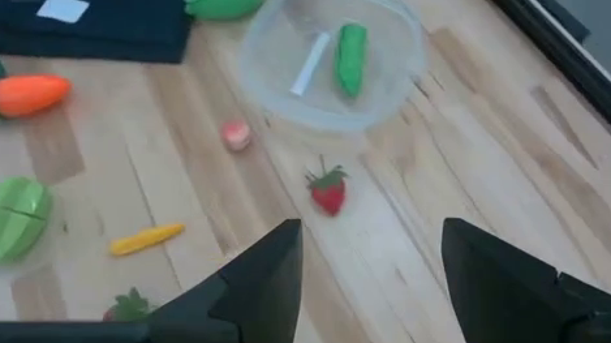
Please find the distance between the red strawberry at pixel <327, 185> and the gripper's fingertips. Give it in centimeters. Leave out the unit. 27.3
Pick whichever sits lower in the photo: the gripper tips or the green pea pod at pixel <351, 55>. The gripper tips.
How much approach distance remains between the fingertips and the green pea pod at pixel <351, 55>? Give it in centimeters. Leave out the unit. 34.8
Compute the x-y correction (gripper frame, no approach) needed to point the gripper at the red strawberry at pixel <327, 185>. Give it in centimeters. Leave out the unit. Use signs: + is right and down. (-1.6, 9.9)
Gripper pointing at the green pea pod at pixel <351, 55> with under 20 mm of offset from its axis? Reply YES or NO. YES.
